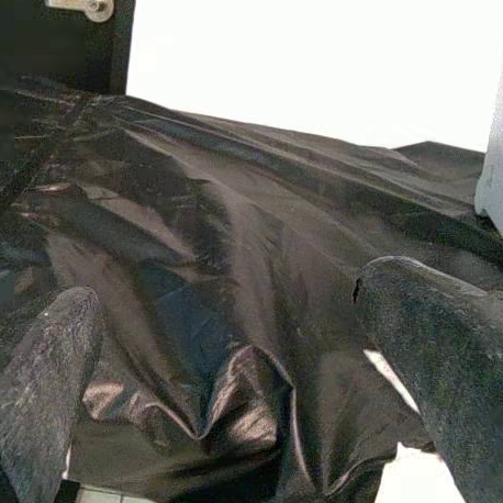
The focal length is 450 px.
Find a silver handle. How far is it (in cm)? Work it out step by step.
Pixel: (86, 1)
Endpoints: (45, 3), (113, 3)
Apparent size = 113 − 45 = 68 px
Real size ≈ 12.4 cm
Depth = focal length × real size ÷ apparent size = 450 × 12.4 ÷ 68 = 82.1 cm
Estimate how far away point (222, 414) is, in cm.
19.7
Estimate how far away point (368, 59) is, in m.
0.79
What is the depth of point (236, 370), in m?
0.20
